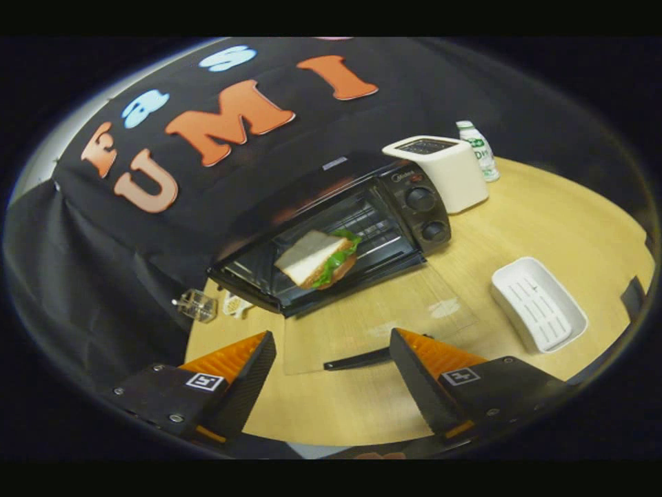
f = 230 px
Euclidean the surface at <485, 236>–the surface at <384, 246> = 0.177m
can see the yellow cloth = Nope
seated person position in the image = No seated person in view
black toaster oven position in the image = <414, 200>
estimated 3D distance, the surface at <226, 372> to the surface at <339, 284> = 0.291m
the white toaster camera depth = 0.334m
